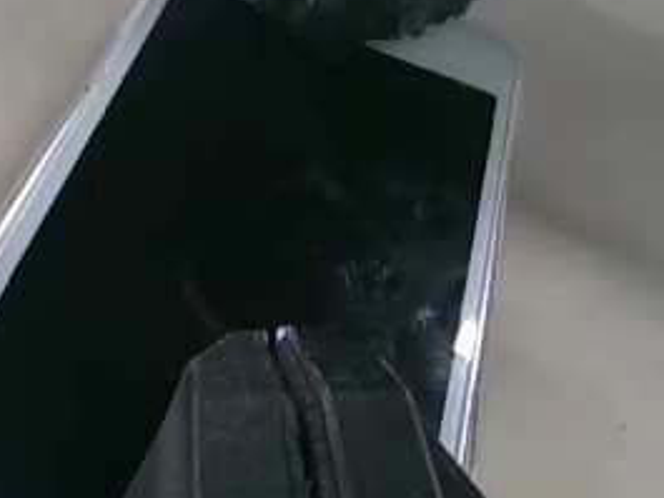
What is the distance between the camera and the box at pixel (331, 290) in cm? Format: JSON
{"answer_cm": null}
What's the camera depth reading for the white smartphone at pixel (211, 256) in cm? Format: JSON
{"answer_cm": 11.7}
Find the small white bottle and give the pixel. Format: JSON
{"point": null}
